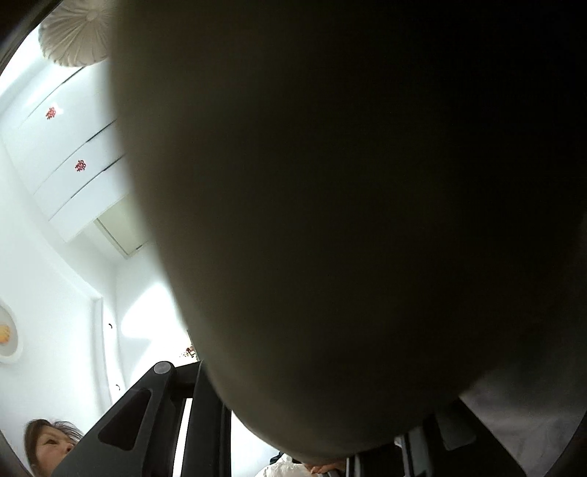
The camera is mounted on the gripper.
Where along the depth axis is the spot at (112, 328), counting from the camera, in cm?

211.4cm

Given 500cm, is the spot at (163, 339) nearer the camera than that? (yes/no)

yes

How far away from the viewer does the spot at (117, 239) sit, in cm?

249.9cm

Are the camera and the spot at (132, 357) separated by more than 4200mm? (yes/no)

no

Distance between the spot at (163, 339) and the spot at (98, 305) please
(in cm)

111.8cm

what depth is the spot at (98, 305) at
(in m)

2.095m

